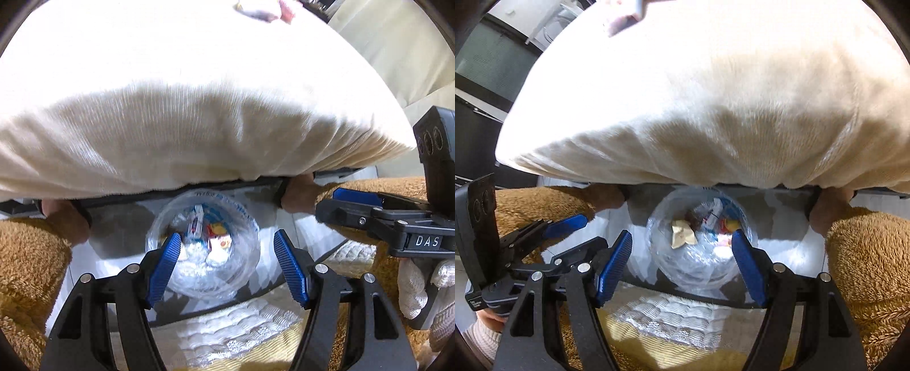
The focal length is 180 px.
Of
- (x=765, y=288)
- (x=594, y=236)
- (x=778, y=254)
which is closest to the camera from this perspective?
(x=765, y=288)

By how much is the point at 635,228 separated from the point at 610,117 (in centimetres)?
55.7

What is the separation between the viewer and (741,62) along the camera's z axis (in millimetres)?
65

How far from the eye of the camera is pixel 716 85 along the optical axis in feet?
0.25

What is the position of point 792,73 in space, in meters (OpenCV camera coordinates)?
(0.054, -0.056, 0.057)

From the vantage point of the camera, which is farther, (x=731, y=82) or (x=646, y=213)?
(x=646, y=213)

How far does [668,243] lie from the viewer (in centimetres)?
48.5

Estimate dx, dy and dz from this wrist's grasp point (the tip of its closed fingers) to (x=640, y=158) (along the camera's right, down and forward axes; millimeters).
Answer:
(-37, -64, 22)

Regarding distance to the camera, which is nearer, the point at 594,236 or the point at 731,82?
the point at 731,82

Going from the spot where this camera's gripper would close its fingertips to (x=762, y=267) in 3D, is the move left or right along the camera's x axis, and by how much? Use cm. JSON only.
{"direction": "right", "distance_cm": 4.0}

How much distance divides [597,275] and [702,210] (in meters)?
0.45

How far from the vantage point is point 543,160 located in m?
0.19

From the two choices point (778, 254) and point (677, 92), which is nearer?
point (677, 92)

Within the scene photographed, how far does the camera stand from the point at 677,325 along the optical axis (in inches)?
10.70

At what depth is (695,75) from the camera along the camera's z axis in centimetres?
7.7

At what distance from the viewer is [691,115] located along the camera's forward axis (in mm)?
90

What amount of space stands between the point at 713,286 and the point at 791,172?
30.9 cm

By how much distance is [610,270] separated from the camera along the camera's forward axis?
0.07 m

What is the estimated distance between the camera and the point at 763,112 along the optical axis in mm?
76

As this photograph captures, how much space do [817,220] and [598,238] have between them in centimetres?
41.1

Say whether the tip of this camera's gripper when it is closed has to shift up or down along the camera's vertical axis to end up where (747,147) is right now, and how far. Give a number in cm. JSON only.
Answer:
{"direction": "up", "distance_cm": 6.4}

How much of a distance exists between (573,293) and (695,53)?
5.09 inches

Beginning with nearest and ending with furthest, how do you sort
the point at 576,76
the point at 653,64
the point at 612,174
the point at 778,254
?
the point at 653,64 → the point at 576,76 → the point at 612,174 → the point at 778,254

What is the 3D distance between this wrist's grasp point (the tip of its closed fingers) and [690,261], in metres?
0.40

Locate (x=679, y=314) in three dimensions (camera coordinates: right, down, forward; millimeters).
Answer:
(-2, 276, 315)

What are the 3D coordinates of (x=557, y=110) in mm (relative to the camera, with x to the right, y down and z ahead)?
(-123, -79, 130)

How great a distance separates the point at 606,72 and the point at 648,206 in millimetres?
534
